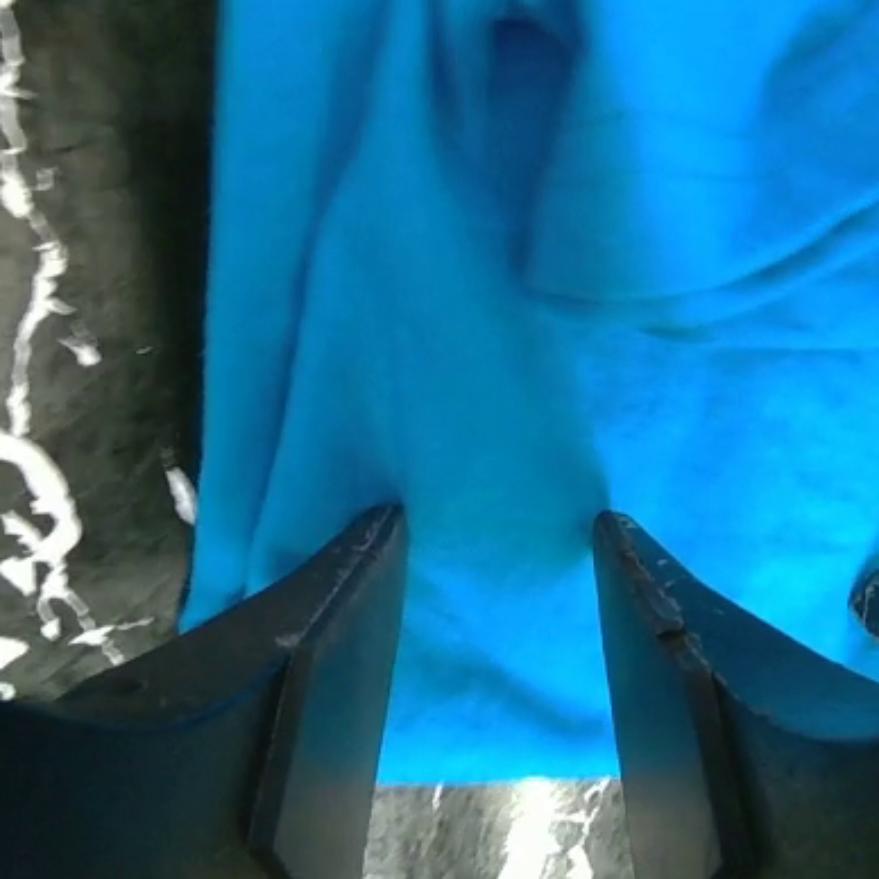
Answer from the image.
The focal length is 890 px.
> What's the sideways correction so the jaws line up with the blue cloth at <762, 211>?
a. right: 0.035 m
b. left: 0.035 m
a
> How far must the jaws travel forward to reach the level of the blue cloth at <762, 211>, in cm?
1.2 cm
